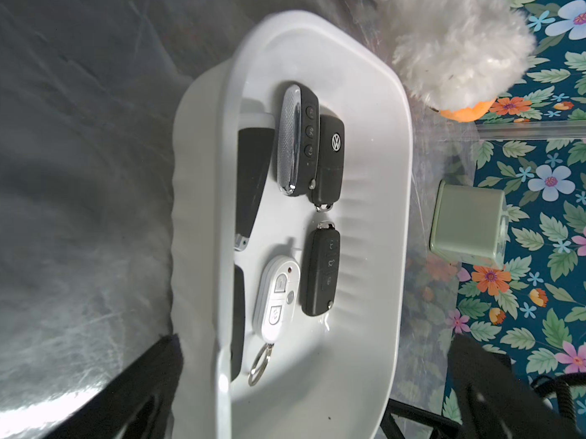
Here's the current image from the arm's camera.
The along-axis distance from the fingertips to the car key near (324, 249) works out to 110 millimeters.
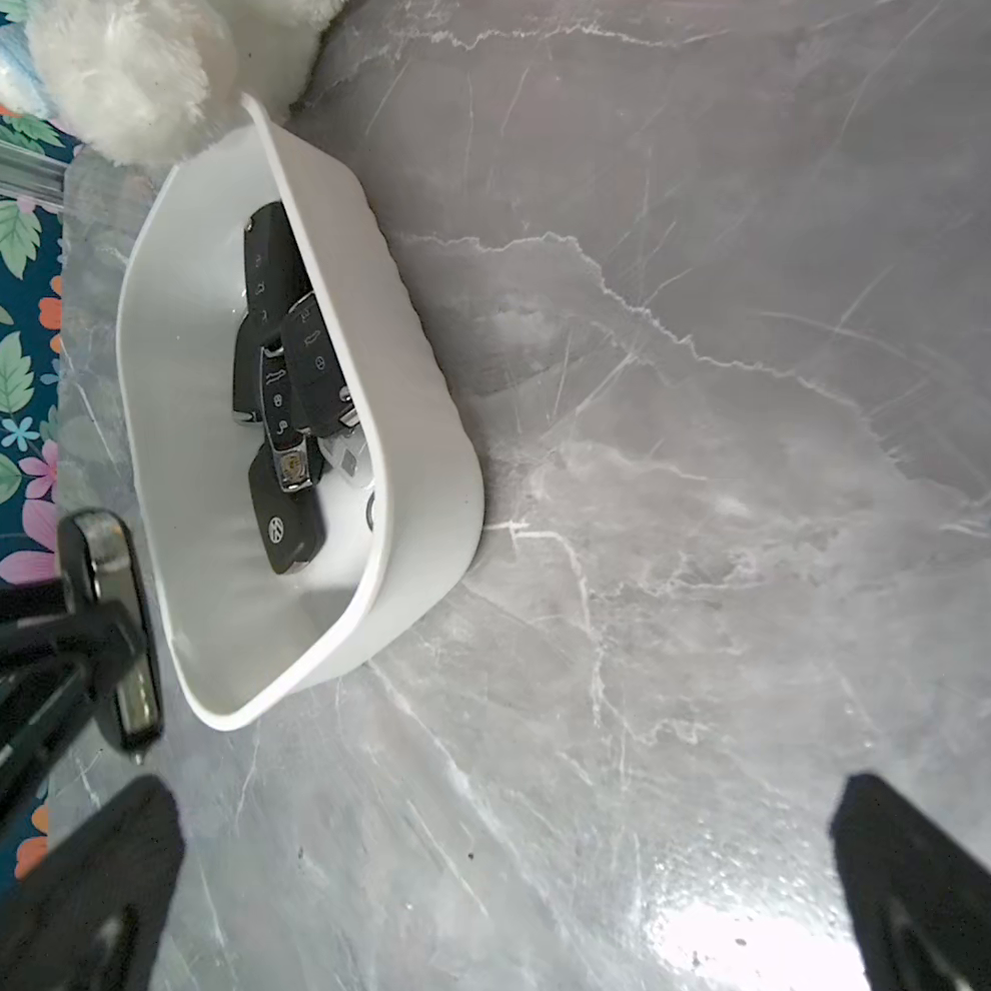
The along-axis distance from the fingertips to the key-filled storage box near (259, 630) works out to 185 millimeters.
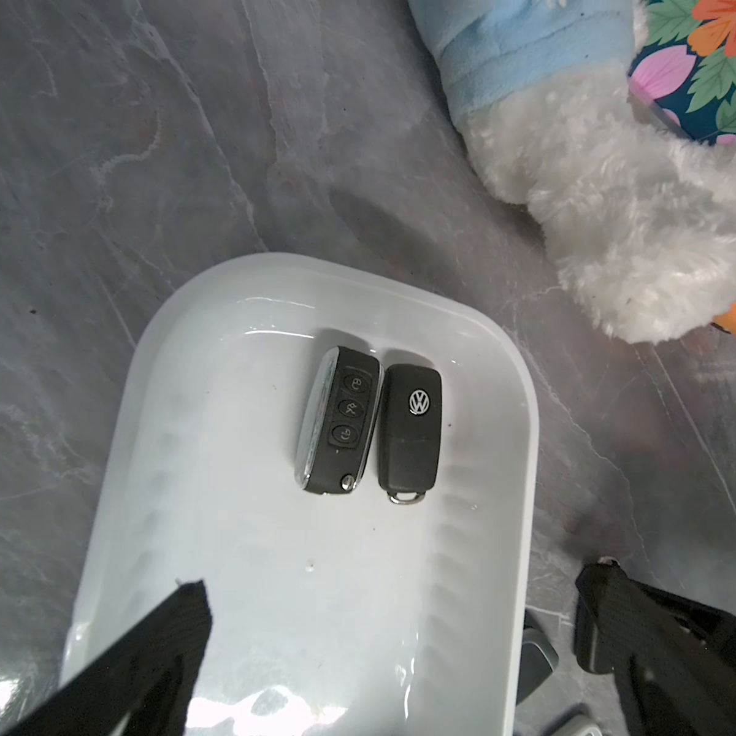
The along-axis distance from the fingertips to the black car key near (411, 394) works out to 126 millimeters.
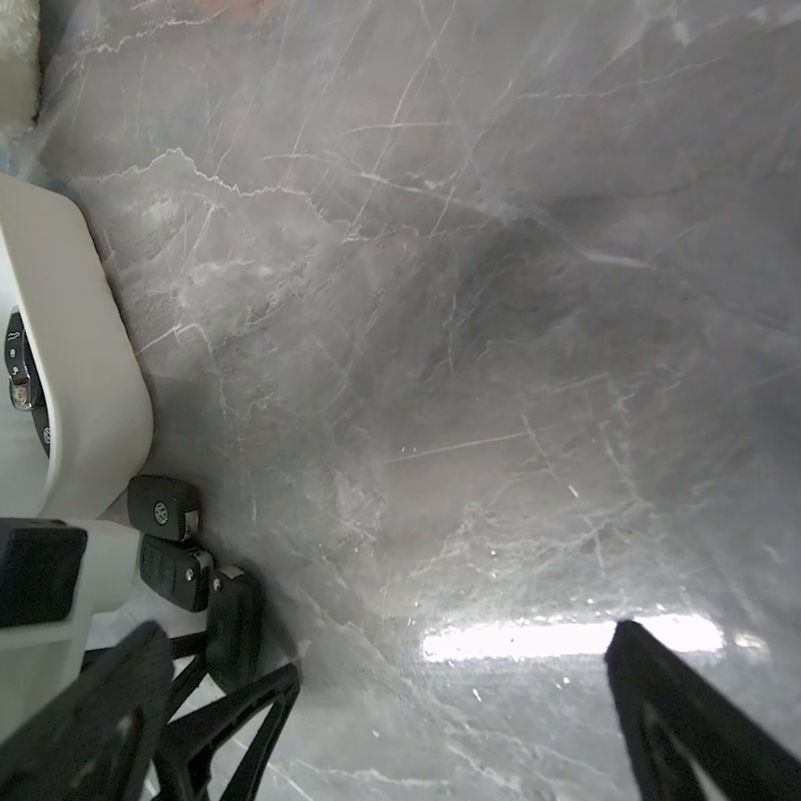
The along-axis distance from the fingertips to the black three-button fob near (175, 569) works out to 131 millimeters.
